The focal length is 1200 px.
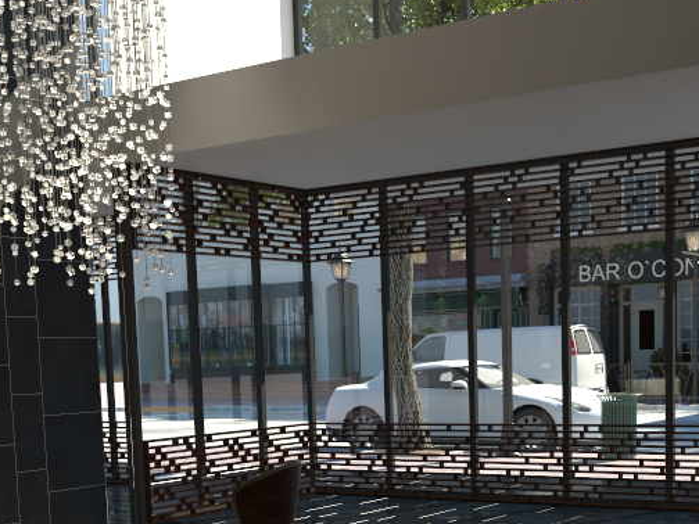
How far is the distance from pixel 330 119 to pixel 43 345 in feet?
8.55

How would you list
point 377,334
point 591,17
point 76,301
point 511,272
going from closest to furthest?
point 591,17, point 76,301, point 511,272, point 377,334

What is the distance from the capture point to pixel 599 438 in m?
9.46

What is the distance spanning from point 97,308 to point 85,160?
223 centimetres

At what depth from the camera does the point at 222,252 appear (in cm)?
1039

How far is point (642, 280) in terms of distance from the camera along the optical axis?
9423 millimetres

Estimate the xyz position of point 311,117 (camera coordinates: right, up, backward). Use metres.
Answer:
(-0.26, 0.95, -8.42)

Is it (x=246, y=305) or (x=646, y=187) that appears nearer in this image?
(x=646, y=187)

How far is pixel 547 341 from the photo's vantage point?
9862 mm

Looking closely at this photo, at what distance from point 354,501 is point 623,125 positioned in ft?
13.0

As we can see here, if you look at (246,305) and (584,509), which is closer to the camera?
(584,509)

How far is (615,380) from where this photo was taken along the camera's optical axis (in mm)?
9496

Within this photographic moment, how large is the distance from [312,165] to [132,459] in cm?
276

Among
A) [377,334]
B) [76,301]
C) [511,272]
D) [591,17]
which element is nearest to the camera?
[591,17]

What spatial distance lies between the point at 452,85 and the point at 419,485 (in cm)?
398

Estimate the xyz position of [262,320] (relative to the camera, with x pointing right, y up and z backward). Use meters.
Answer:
(-0.77, -0.53, -10.76)

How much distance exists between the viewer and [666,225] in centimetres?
932

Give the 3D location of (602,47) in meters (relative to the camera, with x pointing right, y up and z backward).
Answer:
(1.45, 1.20, -7.24)

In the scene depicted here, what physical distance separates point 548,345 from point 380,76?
291 cm

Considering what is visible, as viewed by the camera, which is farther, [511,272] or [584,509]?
[511,272]

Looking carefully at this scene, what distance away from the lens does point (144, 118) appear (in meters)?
9.31

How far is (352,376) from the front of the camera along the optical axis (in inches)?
431

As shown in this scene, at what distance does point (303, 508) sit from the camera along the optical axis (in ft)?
32.9
